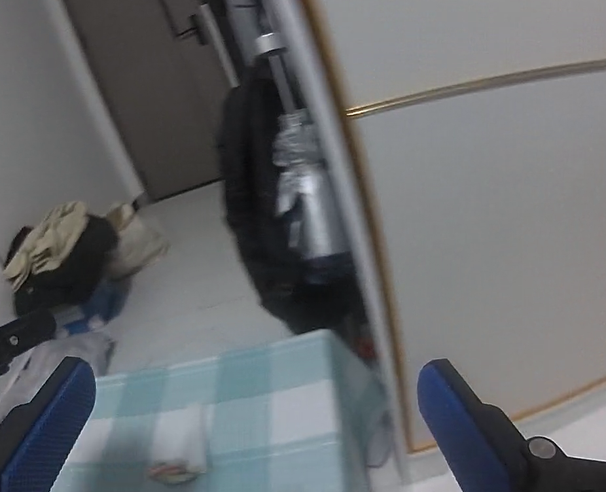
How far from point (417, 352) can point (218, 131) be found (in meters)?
0.394

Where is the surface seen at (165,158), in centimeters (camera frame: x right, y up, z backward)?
(-89.9, 58.7, -252.3)

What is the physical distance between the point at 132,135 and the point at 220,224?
105.3cm

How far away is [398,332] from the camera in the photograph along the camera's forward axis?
0.456 meters

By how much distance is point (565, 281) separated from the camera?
0.436 m

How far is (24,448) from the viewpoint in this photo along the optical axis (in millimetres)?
61

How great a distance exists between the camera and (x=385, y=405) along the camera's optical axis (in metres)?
0.619

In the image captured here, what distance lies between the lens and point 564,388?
1.836 feet

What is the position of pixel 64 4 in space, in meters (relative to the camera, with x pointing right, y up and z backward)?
(-1.491, 1.584, -1.926)

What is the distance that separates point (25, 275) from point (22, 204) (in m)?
0.455

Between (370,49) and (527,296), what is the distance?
34.5 cm

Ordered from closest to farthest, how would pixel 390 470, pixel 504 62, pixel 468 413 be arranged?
pixel 468 413
pixel 504 62
pixel 390 470

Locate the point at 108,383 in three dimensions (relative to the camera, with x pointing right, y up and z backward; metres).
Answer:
(-0.271, -0.198, -0.503)

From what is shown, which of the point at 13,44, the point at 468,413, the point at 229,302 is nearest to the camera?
the point at 468,413

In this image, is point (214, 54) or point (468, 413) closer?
point (468, 413)

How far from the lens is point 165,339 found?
4.167 feet

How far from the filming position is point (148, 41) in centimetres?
214.0

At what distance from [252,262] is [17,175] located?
1.484 metres

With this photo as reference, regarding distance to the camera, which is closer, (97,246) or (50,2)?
(97,246)

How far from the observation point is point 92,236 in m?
1.384

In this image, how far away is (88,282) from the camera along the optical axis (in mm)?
1253

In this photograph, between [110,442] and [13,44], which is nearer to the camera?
[110,442]

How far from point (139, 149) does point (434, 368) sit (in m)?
2.714
